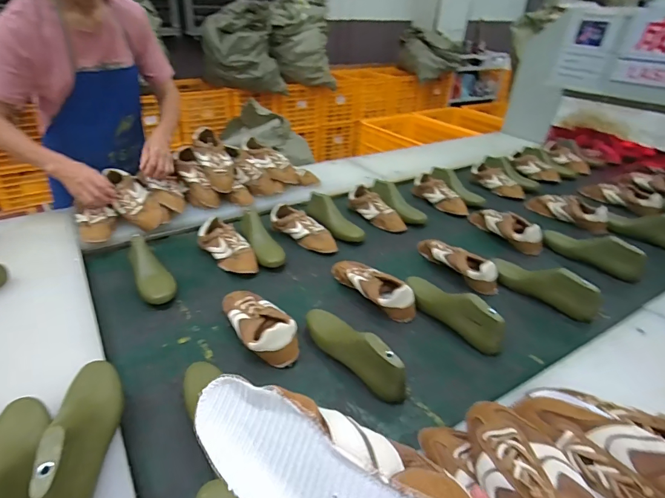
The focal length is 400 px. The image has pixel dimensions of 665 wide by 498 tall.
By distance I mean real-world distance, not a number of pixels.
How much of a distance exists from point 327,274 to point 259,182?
43.4 cm

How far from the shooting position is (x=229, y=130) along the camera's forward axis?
1.847 metres

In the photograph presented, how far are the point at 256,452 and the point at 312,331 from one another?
0.490m

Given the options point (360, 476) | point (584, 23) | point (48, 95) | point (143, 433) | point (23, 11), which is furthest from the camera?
point (584, 23)

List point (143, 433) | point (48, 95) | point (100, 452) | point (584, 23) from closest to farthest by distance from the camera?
point (100, 452) → point (143, 433) → point (48, 95) → point (584, 23)

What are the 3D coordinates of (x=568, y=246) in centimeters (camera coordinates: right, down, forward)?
(64.1, -0.6, 115.6)

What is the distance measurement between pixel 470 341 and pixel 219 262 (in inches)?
23.75

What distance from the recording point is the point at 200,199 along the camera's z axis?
45.72 inches

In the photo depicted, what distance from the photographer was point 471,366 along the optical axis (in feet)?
2.652

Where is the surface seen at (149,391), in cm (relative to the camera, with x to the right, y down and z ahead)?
(-32.1, 24.9, 68.3)

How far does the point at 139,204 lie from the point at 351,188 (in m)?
0.651

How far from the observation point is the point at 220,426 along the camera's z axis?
0.330 meters

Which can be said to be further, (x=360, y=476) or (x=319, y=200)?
(x=319, y=200)

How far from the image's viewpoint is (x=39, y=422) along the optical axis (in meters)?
0.517

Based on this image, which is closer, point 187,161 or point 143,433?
point 143,433

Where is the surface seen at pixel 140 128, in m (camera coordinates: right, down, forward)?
(-0.633, -0.397, 1.281)

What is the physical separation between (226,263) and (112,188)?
1.195ft

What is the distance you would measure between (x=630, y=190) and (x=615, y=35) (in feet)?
2.051

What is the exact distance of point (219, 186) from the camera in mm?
1177

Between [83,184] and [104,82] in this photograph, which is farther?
[104,82]

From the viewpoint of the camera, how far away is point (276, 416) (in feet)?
1.060

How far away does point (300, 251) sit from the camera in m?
1.083

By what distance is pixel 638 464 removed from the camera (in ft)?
1.491
